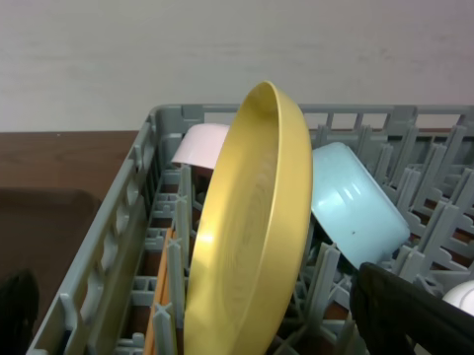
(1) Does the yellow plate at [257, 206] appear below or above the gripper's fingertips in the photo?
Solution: The yellow plate at [257, 206] appears above the gripper's fingertips in the photo.
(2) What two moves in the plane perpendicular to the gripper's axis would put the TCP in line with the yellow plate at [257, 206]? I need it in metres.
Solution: To line the gripper up with the yellow plate at [257, 206] in its own frame, it should move 0.048 metres right and 0.045 metres down.
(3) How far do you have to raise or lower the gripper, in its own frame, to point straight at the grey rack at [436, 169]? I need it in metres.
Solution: The gripper's vertical error to the grey rack at [436, 169], expressed in its own frame, is 0.073 metres down.
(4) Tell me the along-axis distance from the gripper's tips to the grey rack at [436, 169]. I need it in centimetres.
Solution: 26.6 centimetres ahead.
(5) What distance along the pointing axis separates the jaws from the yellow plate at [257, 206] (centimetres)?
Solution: Approximately 13.0 centimetres.
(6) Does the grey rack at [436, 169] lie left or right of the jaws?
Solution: Right.
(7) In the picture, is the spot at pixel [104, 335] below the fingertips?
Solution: Yes.
